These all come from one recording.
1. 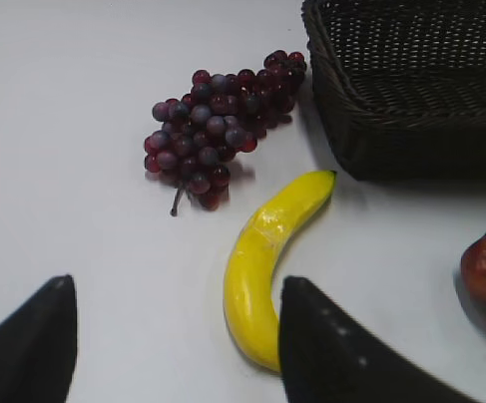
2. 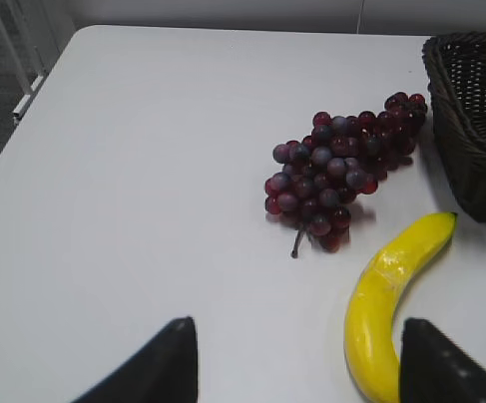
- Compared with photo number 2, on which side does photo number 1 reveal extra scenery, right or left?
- right
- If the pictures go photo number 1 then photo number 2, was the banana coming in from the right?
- no
